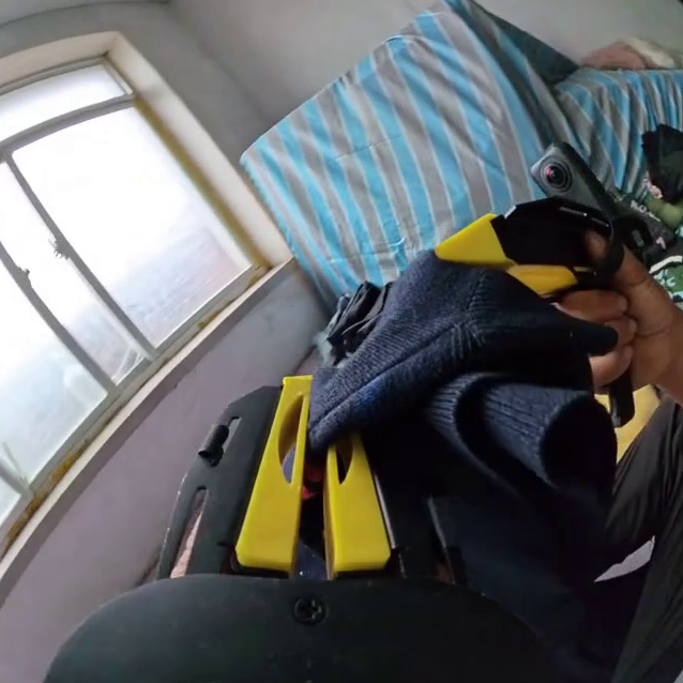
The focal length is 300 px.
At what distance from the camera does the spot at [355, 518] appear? 0.07 metres
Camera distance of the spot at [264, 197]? 1.84 metres
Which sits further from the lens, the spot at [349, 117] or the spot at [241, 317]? the spot at [241, 317]
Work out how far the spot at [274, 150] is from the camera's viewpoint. 1.59 metres
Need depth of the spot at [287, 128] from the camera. 1.48 metres
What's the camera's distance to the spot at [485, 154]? 1.13 metres
